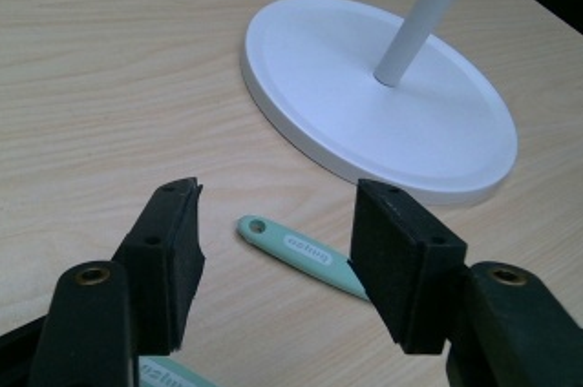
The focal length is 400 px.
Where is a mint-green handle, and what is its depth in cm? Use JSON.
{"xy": [280, 241], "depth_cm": 18.5}
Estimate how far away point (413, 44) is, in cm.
26.0
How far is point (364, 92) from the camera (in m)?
0.270
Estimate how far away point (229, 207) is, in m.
0.199
